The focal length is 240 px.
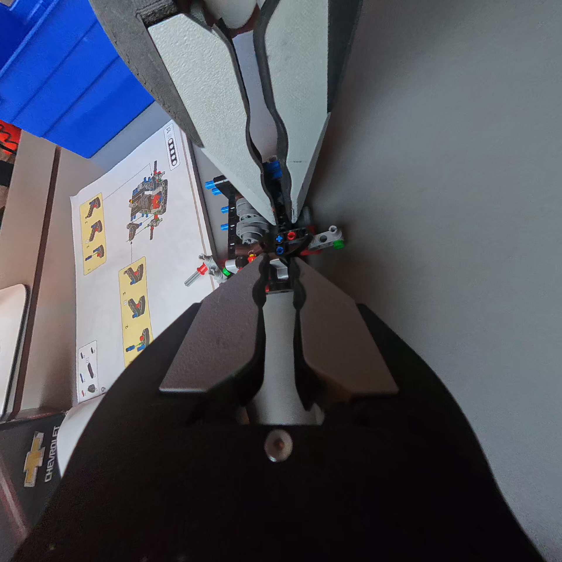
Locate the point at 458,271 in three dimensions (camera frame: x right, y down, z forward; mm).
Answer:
(98, -5, 129)

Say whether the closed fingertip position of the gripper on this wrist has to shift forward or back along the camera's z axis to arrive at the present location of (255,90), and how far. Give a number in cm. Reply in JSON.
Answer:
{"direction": "forward", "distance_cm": 7.1}

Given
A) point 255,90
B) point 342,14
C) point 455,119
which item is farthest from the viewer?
point 255,90

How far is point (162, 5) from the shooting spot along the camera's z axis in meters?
0.078

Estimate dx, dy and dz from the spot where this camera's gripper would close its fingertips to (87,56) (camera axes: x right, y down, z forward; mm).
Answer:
(-194, -210, 84)

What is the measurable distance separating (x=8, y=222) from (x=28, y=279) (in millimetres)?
174

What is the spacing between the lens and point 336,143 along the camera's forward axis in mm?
176

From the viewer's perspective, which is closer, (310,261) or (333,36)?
(333,36)

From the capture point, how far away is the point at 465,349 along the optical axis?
12.1 centimetres

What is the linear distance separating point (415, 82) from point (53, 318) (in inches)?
17.12

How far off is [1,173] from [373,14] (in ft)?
8.080

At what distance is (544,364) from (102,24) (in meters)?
0.222

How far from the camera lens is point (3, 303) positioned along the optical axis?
35.1 cm

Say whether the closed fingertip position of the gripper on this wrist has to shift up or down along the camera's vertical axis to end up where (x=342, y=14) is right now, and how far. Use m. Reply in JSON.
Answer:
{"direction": "up", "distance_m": 0.081}

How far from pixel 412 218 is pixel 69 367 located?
357 millimetres

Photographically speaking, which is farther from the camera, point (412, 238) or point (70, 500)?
point (412, 238)

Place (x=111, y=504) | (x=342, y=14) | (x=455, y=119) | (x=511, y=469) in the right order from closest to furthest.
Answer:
(x=111, y=504) < (x=342, y=14) < (x=511, y=469) < (x=455, y=119)

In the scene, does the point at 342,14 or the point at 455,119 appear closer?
the point at 342,14

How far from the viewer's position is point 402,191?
5.90 inches

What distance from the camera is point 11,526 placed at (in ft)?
0.652

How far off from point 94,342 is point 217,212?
18.4 cm

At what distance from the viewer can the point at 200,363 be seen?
2.81 inches

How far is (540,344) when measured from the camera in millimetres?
111

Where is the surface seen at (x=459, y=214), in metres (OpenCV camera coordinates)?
(0.102, -0.038, 0.134)

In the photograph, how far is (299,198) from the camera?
14.0 centimetres

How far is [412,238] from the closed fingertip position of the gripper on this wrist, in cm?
8.1

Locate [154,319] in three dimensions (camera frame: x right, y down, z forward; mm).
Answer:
(-114, 35, 212)
